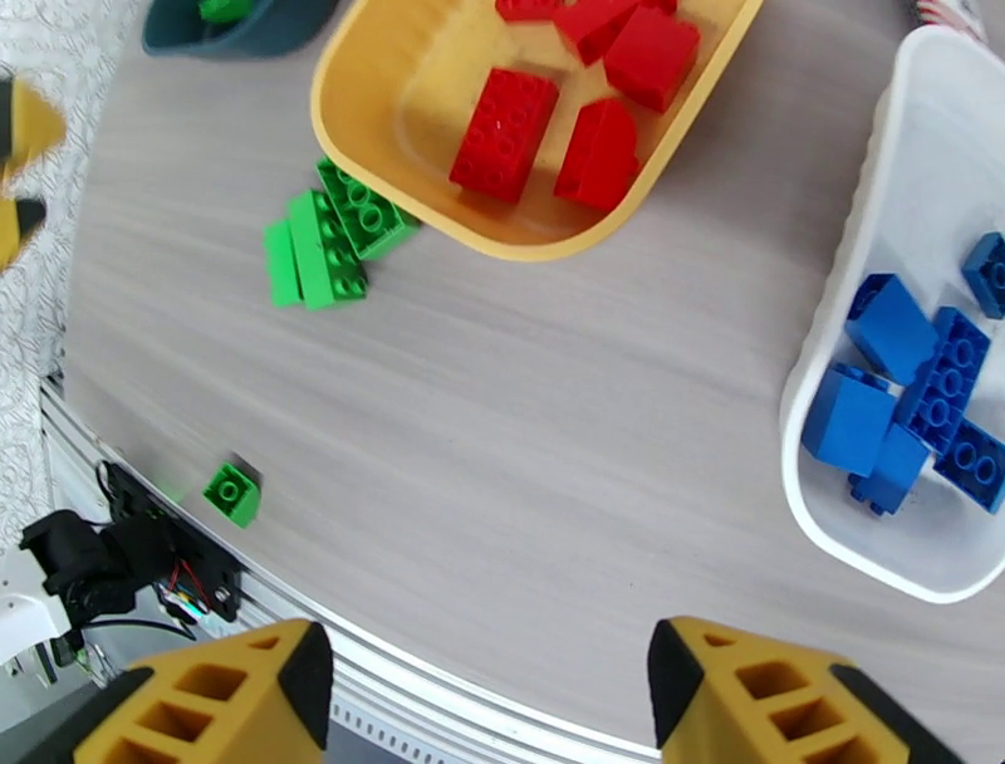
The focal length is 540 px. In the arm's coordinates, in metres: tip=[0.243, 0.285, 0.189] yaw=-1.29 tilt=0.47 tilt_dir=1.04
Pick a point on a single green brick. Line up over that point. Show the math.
Single green brick: at (234, 491)
Spot straight below the gripper: (622, 438)
Error right in the image ≈ -0.260 m
Error up in the image ≈ -0.056 m
Image right, in the arm's axes = (cos(yaw), sin(yaw)) = (cos(-1.29), sin(-1.29)) = (0.277, -0.961)
Image up, in the arm's axes = (-sin(yaw), cos(yaw)) = (0.961, 0.277)
Move = error right × image right + error up × image up = -0.260 × (0.277, -0.961) + (-0.056) × (0.961, 0.277) = (-0.126, 0.234) m
Target = tip + move = (0.243, 0.285) + (-0.126, 0.234) = (0.117, 0.519) m
Distance to move = √((-0.126)² + 0.234²) = 0.266 m
Lined up to begin with (within 0.02 m)? 0.266 ≥ 0.02, so no
